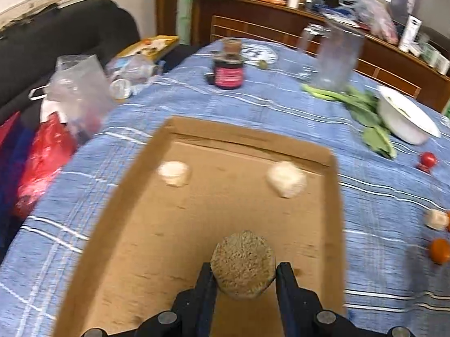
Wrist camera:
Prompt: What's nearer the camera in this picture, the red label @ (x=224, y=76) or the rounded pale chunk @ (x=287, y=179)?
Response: The nearer one is the rounded pale chunk.

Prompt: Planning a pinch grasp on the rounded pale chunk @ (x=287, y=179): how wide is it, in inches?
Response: Roughly 1.6 in.

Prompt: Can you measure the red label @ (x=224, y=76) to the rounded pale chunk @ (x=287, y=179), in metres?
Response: Looks like 0.244 m.

